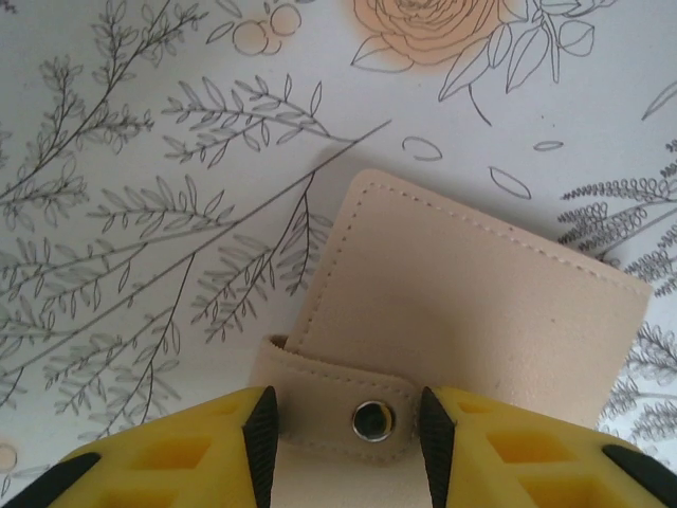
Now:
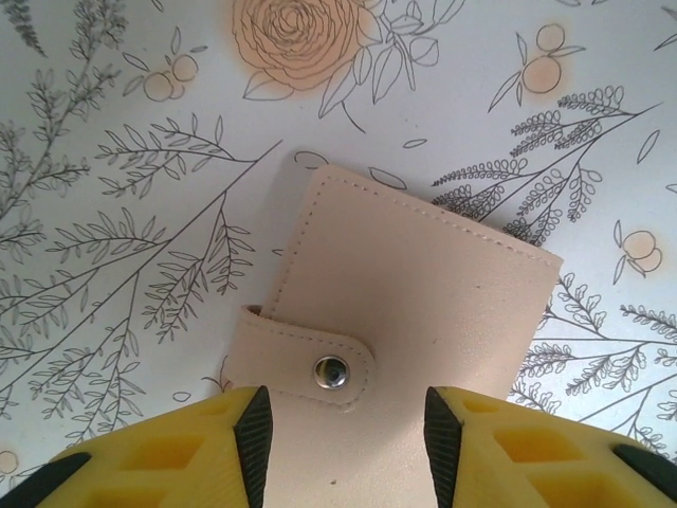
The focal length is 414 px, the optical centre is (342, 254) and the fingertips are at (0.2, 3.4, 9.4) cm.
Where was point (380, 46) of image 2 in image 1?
[524, 24]
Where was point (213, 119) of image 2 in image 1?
[311, 84]
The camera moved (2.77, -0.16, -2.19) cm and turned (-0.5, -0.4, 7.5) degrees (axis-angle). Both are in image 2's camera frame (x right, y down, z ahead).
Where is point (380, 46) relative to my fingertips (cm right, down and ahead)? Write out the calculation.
Match in image 1: (524, 24)
Lens distortion: small
Corrected for the turn = (524, 24) rotated by (0.5, 0.4, -7.5) degrees = (496, -4)
Shift in x = 496 - 380 = 116 px
Pixels from centre = 496 - 342 = 154 px
Depth = (focal length · move right - pixels from centre · move ahead) / shift = (414 · 2.77 - 154 · (-2.19)) / 116 = (1146.78 - (-337.26)) / 116 = 1484.04 / 116 = 12.8 cm
Right of the camera = (x - centre x) · depth / focal length = (380 - 342) · 12.8 / 414 = 1.2 cm
Down from the camera = (y - centre y) · depth / focal length = (46 - 254) · 12.8 / 414 = -6.4 cm
From the fingertips = (right, down, depth) - fingertips = (1.2, -6.4, 12.8) - (0.2, 3.4, 9.4) = (1.0, -9.8, 3.4) cm
If I closed now, would that point be between the fingertips? no
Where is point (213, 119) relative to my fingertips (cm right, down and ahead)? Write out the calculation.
Match in image 1: (311, 84)
Lens distortion: small
Corrected for the turn = (311, 84) rotated by (0.5, 0.4, -7.5) degrees = (292, 85)
Shift in x = 292 - 213 = 79 px
Pixels from centre = 292 - 342 = -50 px
Depth = (focal length · move right - pixels from centre · move ahead) / shift = (414 · 2.77 - (-50) · (-2.19)) / 79 = (1146.78 - 109.5) / 79 = 1037.28 / 79 = 13.1 cm
Right of the camera = (x - centre x) · depth / focal length = (213 - 342) · 13.1 / 414 = -4.1 cm
Down from the camera = (y - centre y) · depth / focal length = (119 - 254) · 13.1 / 414 = -4.3 cm
From the fingertips = (right, down, depth) - fingertips = (-4.1, -4.3, 13.1) - (0.2, 3.4, 9.4) = (-4.3, -7.7, 3.7) cm
If I closed now, would that point be between the fingertips? no
